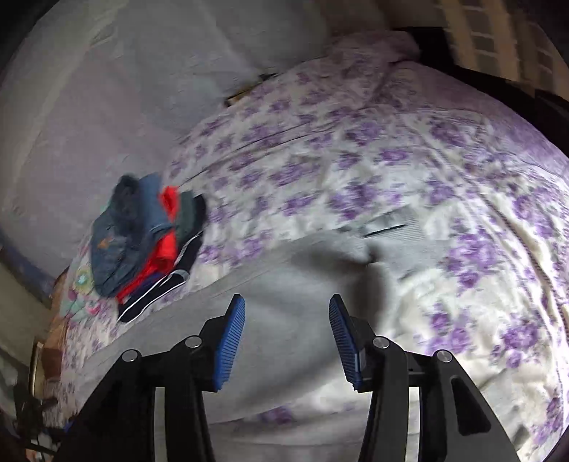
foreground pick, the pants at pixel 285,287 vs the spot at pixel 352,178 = pants at pixel 285,287
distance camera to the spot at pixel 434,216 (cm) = 19.8
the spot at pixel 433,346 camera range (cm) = 12.7
